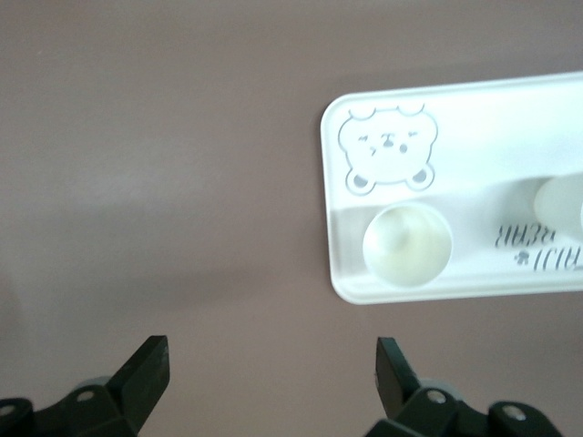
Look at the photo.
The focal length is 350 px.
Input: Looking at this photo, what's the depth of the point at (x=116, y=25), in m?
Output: Somewhere near 0.371 m.
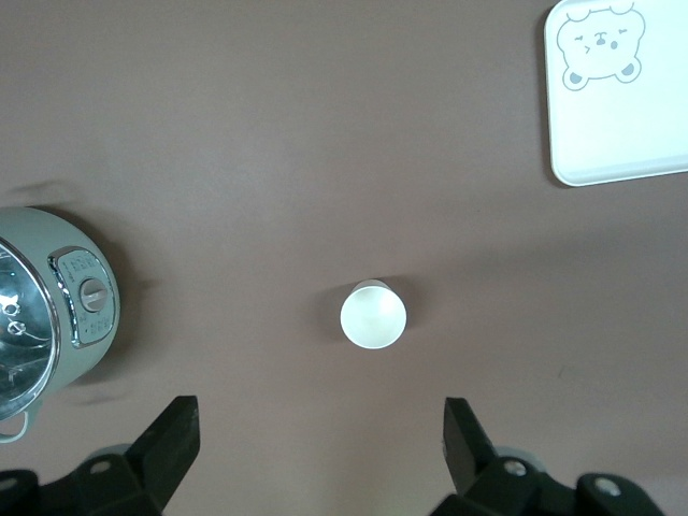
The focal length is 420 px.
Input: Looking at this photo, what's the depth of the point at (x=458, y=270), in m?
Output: Somewhere near 0.560 m.
